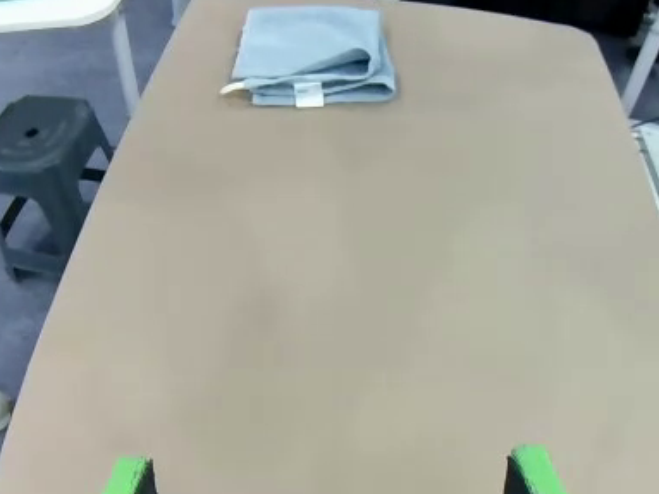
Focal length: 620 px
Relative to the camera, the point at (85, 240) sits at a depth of 23 inches.
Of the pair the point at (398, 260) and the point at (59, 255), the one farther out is the point at (59, 255).
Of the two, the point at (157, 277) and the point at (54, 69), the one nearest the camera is the point at (157, 277).
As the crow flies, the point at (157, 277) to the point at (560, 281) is 15 inches.
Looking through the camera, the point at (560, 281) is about 22 inches away.
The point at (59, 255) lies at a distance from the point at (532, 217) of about 53 inches.
